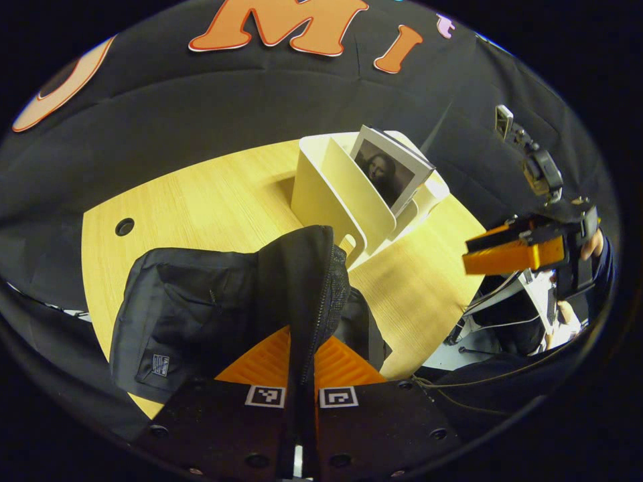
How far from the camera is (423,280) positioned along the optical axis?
0.496 m

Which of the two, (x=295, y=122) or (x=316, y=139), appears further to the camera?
(x=295, y=122)

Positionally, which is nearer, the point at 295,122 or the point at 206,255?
the point at 206,255

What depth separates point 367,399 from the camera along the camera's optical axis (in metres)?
0.057

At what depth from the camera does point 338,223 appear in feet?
1.229

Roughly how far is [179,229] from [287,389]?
18.63 inches

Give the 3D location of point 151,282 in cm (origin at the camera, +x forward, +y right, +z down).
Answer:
(26.9, -28.1, 7.8)

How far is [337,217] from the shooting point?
14.55 inches

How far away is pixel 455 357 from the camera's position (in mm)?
1127

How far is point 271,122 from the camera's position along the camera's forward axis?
0.521 metres

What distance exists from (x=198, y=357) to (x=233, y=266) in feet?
0.596

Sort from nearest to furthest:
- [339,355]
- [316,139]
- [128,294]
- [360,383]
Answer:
[360,383]
[339,355]
[128,294]
[316,139]

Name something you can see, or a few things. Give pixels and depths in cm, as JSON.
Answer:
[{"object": "table", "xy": [203, 201], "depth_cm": 46.7}, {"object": "black schoolbag", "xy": [183, 308], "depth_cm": 27.6}, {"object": "portrait cover", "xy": [387, 171], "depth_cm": 39.3}, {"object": "bookshelf", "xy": [351, 194], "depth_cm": 42.9}]

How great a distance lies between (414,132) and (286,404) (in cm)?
103.1

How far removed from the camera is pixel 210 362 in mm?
241

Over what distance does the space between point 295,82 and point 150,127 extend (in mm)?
382

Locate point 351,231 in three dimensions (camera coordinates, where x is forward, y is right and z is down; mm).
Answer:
(355, 50, -18)

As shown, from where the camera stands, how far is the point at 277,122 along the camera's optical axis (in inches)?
20.80
